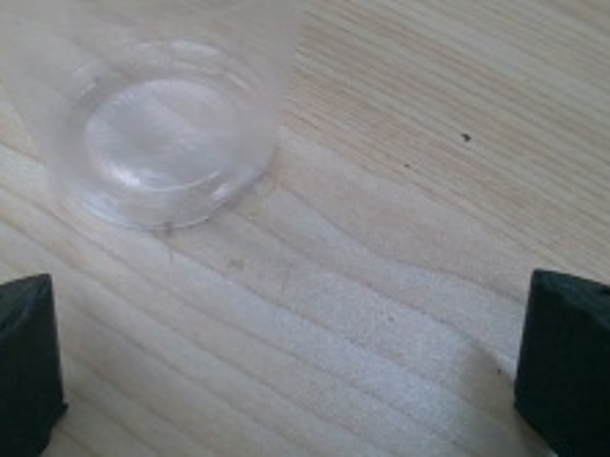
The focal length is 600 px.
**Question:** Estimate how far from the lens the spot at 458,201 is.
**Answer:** Approx. 12.6 cm

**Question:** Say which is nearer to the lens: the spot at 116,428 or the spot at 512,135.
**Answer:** The spot at 116,428

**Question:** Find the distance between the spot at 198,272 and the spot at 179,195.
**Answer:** Approx. 1.5 cm

